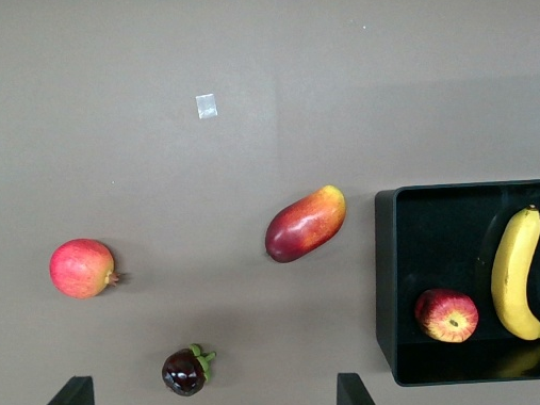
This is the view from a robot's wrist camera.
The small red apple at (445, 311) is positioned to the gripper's right.
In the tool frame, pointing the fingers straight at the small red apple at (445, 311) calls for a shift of 10.4 in right and 2.9 in down.
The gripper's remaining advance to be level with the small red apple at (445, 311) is 13.8 in.
